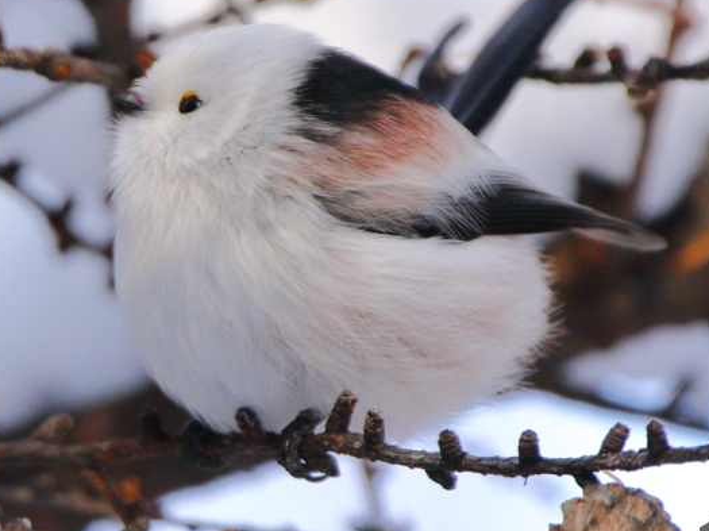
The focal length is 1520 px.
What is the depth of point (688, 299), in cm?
29.2
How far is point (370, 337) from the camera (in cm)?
20.2
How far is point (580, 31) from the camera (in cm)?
30.6
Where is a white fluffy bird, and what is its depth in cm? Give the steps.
Location: (323, 237)
Opposite edges: (116, 150), (547, 329)
Size in pixels = √((547 − 116)² + (329 − 150)²) = 467 px
Actual size ≈ 6.5 cm
Distance = focal length × actual size / size in pixels = 1520 × 6.5 / 467 = 21.2 cm
